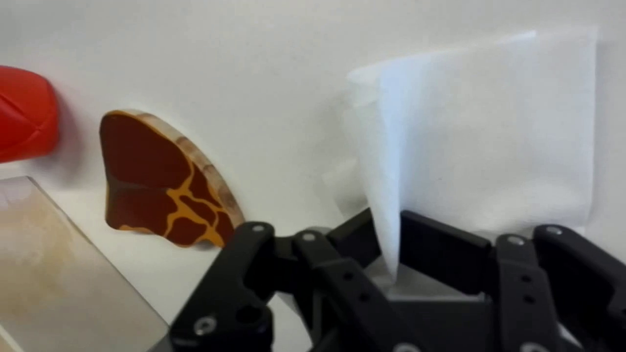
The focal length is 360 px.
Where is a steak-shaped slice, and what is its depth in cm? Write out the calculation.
Pixel: (146, 171)
Opposite edges: (155, 234), (181, 135)
Apparent span = √((181 - 155)² + (234 - 135)²) = 102 px
Physical span ≈ 5.4 cm
Depth = focal length · physical span / apparent span = 360 · 5.4 / 102 = 19.1 cm
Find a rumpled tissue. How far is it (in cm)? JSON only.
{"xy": [488, 127], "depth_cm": 13.4}
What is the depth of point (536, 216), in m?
0.135
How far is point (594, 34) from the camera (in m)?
0.119
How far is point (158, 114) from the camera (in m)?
0.180
